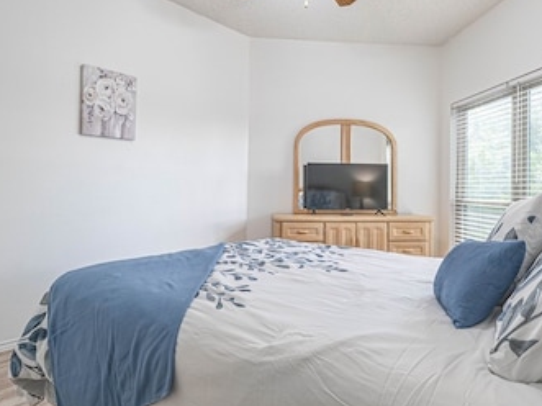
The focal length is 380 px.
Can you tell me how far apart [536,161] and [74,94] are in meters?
3.48

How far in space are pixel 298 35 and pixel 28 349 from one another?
3.57 metres

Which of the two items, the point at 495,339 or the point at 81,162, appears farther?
the point at 81,162

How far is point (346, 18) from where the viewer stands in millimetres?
3520

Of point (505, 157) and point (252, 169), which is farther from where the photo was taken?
point (252, 169)

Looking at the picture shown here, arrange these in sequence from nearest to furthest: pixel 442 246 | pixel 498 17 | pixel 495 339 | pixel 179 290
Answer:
1. pixel 495 339
2. pixel 179 290
3. pixel 498 17
4. pixel 442 246

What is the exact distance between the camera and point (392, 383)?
0.75 m

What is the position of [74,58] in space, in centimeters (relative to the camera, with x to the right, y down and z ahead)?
(-137, -103, 280)

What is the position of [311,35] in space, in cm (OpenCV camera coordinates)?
(44, -173, 393)

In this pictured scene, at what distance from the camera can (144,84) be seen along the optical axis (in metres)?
3.22

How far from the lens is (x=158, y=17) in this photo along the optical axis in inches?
130

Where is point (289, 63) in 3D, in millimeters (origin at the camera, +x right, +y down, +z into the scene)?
(215, -1501, 4100)

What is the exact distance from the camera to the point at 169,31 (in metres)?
3.38

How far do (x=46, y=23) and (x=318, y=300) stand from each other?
2.66m

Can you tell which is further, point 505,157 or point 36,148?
point 505,157

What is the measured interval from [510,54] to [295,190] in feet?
7.50

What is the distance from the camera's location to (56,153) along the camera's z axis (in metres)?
2.75

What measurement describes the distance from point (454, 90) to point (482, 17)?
700mm

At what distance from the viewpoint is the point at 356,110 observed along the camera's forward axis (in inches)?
162

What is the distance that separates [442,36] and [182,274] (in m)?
3.69

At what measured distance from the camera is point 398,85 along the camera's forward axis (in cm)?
407

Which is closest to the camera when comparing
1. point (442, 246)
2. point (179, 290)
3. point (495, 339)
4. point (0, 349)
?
point (495, 339)

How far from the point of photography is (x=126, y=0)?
10.1 ft
